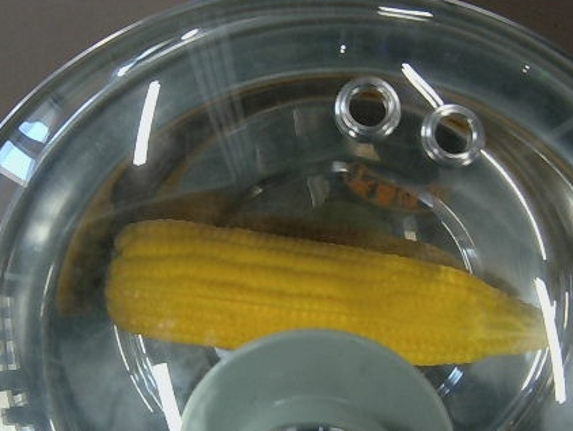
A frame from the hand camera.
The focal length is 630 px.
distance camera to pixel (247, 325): 9.4 in.
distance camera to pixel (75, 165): 8.1 in.
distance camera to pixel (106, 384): 9.7 in.
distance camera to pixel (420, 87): 8.2 in.
